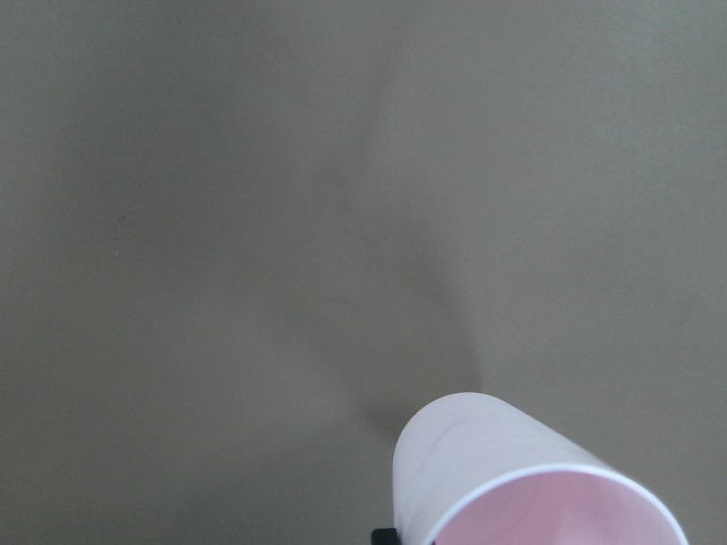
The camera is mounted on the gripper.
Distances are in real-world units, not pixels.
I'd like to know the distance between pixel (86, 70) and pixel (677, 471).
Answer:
about 35.9 cm
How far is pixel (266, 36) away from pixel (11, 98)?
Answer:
about 12.2 cm
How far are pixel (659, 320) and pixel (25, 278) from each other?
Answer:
about 31.5 cm
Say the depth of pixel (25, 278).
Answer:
about 24.7 cm
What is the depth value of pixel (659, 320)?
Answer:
about 27.6 cm
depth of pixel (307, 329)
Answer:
about 26.0 cm
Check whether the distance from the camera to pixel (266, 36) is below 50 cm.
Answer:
yes
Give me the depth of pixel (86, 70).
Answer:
about 24.8 cm
